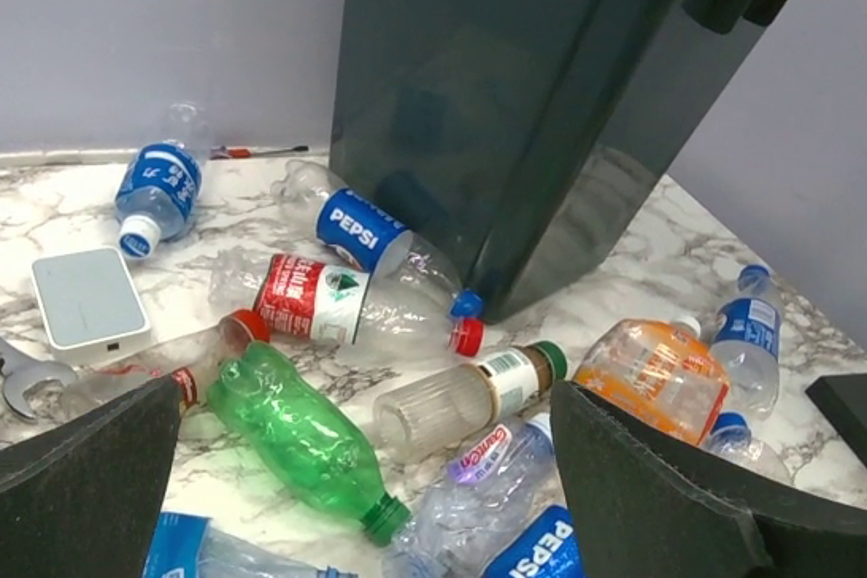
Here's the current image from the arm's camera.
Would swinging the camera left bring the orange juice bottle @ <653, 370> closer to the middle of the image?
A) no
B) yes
A)
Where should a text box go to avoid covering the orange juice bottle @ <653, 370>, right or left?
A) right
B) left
B)
